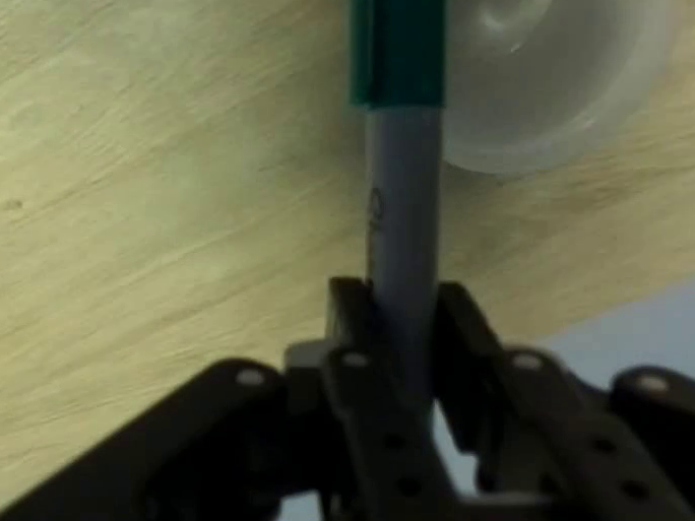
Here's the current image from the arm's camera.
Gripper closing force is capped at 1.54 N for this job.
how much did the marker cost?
Can't tell from the photo.
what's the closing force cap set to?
The closing force cap is 1.54 N.
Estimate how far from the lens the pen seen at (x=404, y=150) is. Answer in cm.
It's 15.6 cm away.
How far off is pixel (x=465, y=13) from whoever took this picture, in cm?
It's 37.7 cm away.
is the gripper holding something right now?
Yes, it is.
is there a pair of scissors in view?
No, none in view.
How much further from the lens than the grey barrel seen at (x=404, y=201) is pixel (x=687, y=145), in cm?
About 30.5 cm.
